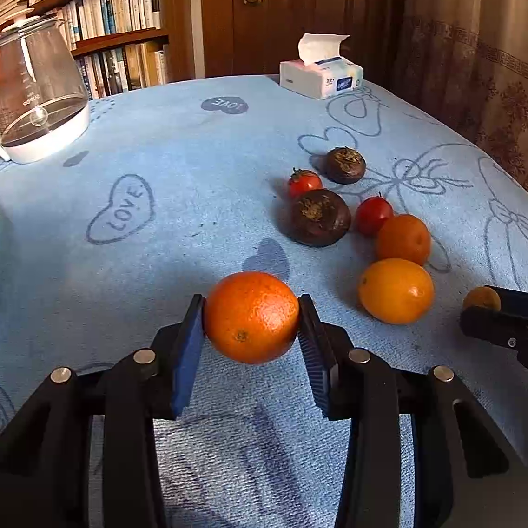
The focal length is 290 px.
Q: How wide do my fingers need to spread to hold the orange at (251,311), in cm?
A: 3.6 cm
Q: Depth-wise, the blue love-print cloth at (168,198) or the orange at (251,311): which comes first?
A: the orange
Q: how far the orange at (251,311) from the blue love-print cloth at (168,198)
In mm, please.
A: 155 mm
